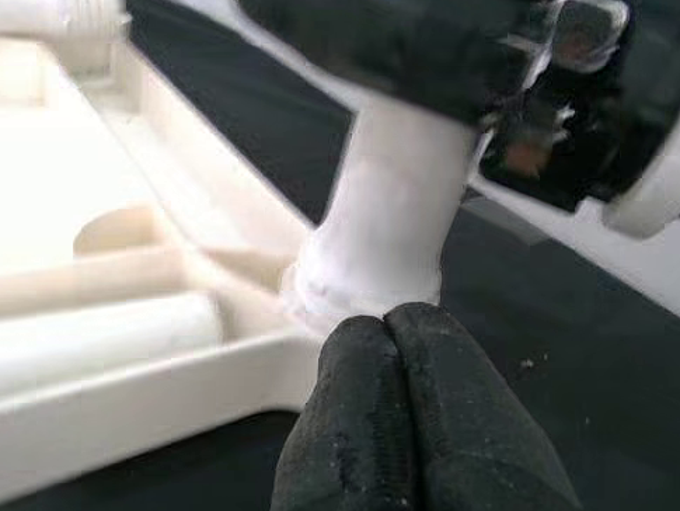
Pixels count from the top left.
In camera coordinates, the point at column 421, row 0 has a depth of 4.6 inches.
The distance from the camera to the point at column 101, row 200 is 10.3 inches.
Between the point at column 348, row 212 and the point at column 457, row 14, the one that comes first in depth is the point at column 457, row 14.
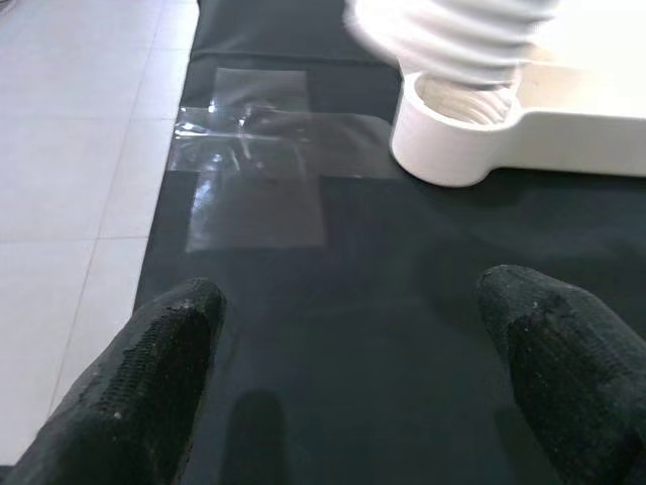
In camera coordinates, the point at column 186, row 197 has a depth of 7.9 inches.
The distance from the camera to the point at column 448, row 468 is 5.3 inches.
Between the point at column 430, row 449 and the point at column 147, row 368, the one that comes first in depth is the point at column 147, row 368.
